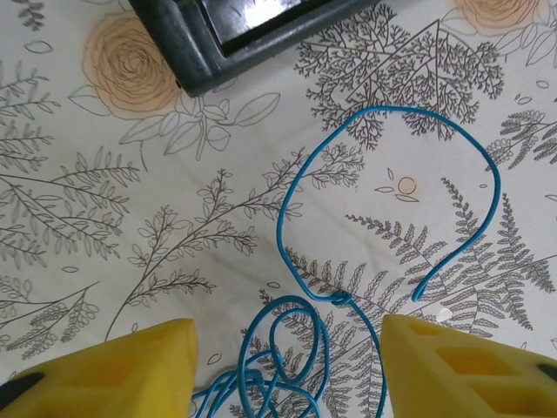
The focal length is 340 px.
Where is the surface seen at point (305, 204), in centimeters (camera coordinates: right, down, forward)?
(1.0, -0.2, 13.7)

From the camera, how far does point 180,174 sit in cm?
13.2

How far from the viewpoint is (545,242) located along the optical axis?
14.6 centimetres

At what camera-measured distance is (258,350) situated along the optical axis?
139 millimetres

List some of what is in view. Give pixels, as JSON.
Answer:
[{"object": "thin blue cable", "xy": [288, 262]}]

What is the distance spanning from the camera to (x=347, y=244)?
0.457ft

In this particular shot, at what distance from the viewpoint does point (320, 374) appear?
0.14m

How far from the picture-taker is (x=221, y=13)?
9.2 centimetres

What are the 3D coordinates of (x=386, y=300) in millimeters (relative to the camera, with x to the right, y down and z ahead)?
(44, 38, 142)

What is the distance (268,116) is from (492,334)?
13.4 centimetres

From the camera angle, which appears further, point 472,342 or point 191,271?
point 191,271

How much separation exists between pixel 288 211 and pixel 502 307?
103 mm

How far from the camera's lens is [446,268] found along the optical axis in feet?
0.47

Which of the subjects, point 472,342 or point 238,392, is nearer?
point 472,342

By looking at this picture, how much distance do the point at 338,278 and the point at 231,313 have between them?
0.05 metres

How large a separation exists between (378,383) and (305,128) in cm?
11.2

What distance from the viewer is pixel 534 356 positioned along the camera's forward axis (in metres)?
0.07
